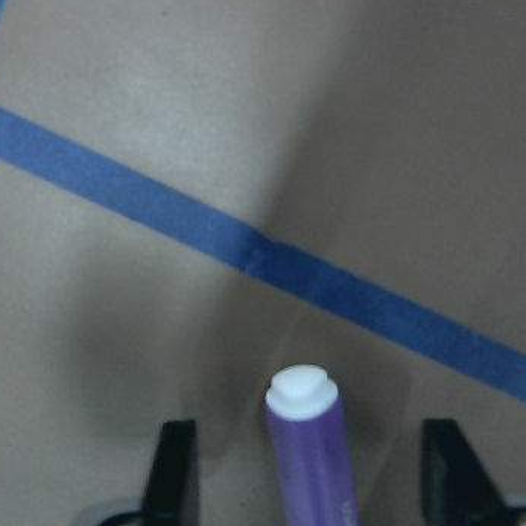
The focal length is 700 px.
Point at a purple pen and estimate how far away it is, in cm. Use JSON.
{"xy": [304, 409], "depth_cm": 14.0}
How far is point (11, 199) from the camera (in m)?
0.141
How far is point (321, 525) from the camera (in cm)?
14.8
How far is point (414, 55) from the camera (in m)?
0.134
